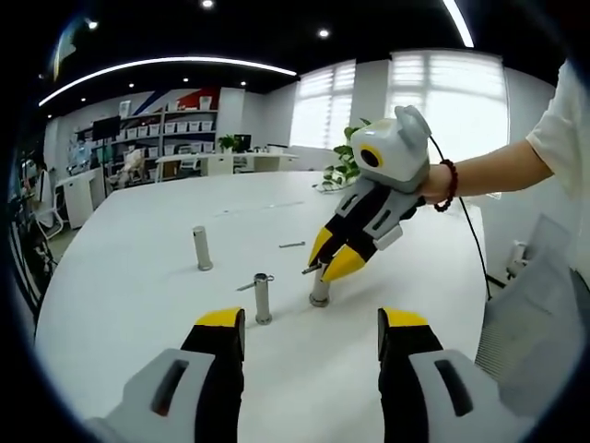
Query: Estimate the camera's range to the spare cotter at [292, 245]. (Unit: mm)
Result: about 364 mm
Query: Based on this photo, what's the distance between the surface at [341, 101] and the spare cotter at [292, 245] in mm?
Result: about 3450 mm
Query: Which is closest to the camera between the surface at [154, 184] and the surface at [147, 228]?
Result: the surface at [147, 228]
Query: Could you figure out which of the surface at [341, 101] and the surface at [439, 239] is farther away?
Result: the surface at [341, 101]
